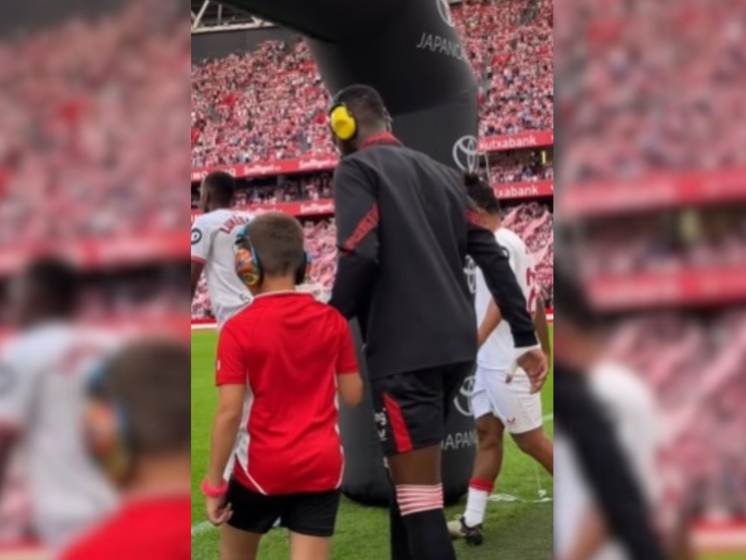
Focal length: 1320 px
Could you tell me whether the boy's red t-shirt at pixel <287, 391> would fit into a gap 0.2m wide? no
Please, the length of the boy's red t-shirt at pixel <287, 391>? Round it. roughly 0.6m
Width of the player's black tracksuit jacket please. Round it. roughly 0.6m
